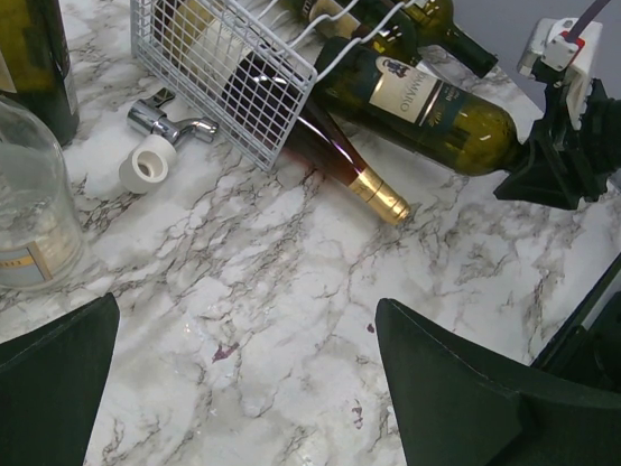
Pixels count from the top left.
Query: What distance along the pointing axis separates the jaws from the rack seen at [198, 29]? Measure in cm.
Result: 35.1cm forward.
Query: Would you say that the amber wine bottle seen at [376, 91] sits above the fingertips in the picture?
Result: Yes.
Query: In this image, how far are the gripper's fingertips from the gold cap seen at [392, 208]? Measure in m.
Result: 0.329m from the fingertips.
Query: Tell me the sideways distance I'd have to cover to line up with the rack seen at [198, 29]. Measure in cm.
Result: Something like 5.7cm left.
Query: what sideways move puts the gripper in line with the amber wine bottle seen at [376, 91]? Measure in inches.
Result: About 4.5in right.
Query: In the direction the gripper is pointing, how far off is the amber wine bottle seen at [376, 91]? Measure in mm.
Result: Close to 314mm.
